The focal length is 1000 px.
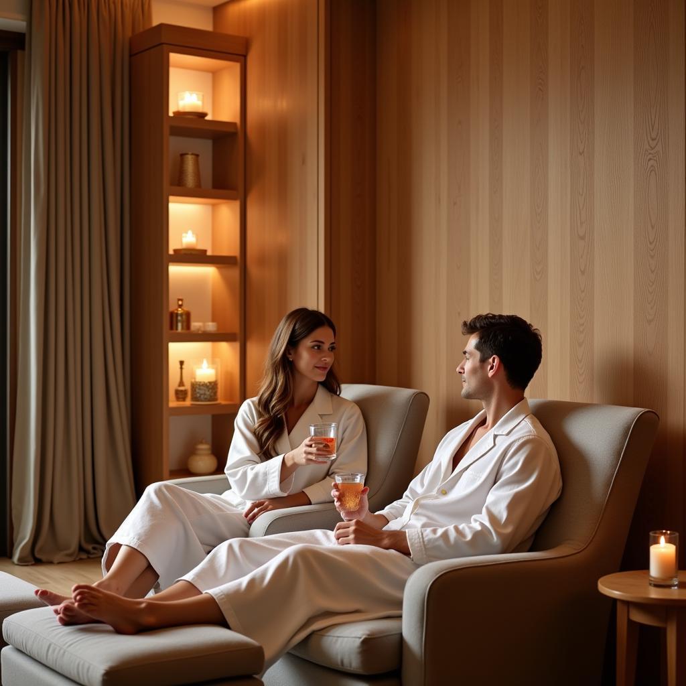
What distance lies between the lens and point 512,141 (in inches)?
145

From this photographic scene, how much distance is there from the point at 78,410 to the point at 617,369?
9.04ft

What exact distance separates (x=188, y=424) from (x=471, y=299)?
198 centimetres

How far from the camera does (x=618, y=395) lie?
3248mm

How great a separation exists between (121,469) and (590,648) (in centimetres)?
279

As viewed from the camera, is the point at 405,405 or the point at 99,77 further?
the point at 99,77

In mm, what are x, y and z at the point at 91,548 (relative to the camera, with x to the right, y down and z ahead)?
(-1245, 1016, 4953)

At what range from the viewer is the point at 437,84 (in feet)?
13.2

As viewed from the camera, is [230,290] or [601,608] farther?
[230,290]

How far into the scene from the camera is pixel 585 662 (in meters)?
2.86

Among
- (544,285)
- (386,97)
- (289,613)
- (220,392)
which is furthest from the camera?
(220,392)

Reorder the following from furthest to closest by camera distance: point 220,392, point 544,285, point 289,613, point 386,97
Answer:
point 220,392 → point 386,97 → point 544,285 → point 289,613

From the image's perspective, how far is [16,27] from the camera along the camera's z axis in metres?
4.88

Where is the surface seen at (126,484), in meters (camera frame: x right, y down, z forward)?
(-1.07, 0.70, 4.98)

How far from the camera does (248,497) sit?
11.9 feet

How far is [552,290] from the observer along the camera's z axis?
11.5ft

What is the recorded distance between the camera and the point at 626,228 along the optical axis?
322 centimetres

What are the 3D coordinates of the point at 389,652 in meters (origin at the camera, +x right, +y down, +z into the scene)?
(0.12, 0.80, 2.57)

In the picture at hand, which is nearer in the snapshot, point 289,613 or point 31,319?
point 289,613

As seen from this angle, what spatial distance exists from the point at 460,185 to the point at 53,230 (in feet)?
6.81

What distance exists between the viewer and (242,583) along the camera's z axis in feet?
8.87

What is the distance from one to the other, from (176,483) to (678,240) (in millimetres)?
2001

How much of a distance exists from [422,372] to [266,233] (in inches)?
45.6
